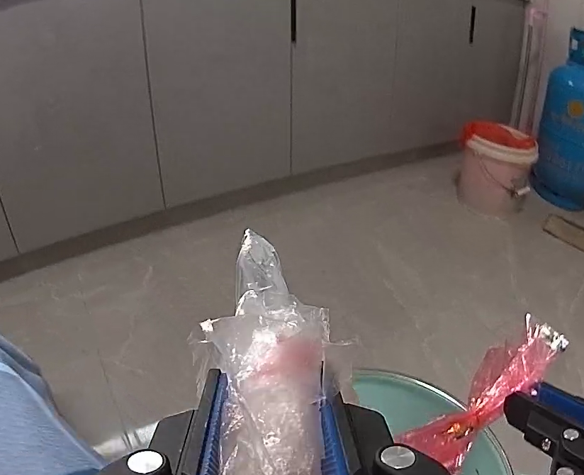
The estimated depth of pixel column 556, row 37 from the camera is 4.8 feet.
As the crow flies, pixel column 556, row 37 to pixel column 558, row 147 is 1.9 feet.
The depth of pixel column 558, row 147 minus the depth of pixel column 364, row 317 comes out to 1.2 feet.
A straight line from pixel column 513, row 174 to pixel column 364, row 317 would be 2.3 feet long.
A string stretched from pixel column 466, row 203 to pixel column 78, row 64 would measure 4.1 feet.
Between pixel column 466, row 203 and pixel column 465, row 124, the one lying at greater depth is pixel column 465, row 124.
Between pixel column 78, row 64 and pixel column 513, row 174, the one lying at greater depth is pixel column 513, row 174.
